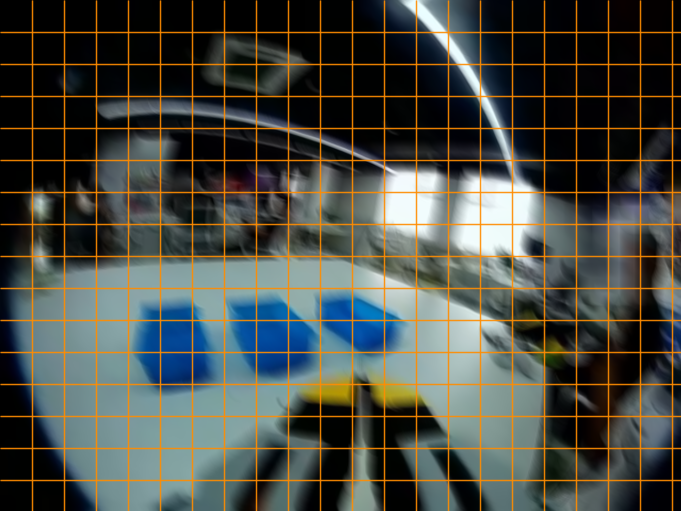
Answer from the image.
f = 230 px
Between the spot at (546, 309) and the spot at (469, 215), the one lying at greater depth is the spot at (469, 215).
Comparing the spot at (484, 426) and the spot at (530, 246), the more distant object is the spot at (530, 246).
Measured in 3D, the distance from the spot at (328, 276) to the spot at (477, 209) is 404 centimeters.
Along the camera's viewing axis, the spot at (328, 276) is 95 centimeters out.
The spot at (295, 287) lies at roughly 73 centimeters from the camera.
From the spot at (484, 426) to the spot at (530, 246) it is 390 centimeters.
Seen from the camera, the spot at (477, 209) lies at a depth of 384 centimeters.
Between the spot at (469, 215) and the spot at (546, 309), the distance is 277 centimeters.
